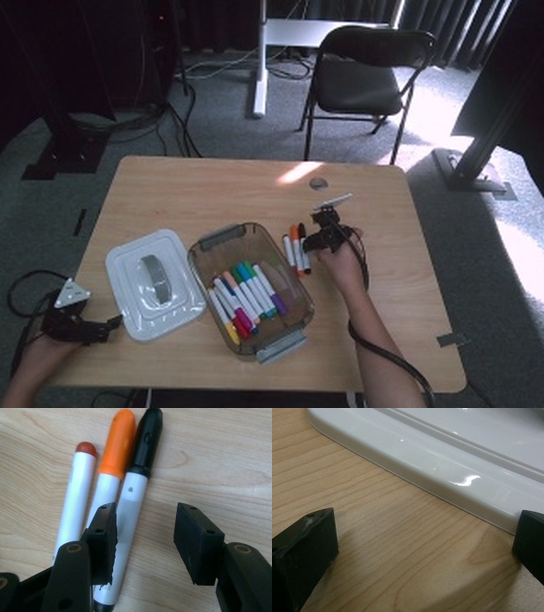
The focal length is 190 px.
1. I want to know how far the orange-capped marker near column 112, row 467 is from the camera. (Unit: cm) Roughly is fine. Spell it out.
Twelve centimetres.
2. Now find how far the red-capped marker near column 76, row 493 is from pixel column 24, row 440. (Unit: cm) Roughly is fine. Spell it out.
Seven centimetres.
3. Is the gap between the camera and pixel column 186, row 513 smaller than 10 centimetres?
Yes.
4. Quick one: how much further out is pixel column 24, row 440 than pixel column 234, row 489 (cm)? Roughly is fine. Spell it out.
Three centimetres.
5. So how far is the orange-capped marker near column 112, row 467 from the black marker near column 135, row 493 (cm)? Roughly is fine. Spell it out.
Two centimetres.
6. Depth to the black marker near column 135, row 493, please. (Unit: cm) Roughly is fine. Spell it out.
Eleven centimetres.
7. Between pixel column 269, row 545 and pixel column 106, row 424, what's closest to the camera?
Pixel column 269, row 545.
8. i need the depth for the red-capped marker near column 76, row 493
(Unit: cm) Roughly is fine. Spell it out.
Twelve centimetres.
